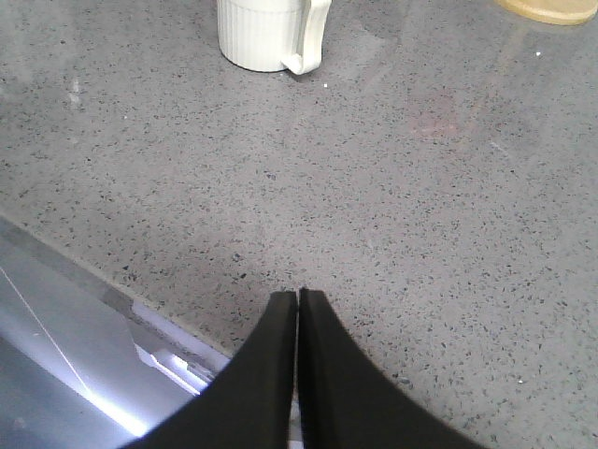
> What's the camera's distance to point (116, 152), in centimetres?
31.3
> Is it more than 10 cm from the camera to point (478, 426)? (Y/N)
Y
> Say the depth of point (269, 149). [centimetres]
33.2
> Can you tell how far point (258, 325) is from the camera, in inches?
3.7
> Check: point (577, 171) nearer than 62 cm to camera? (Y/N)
Y
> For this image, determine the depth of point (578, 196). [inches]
13.3
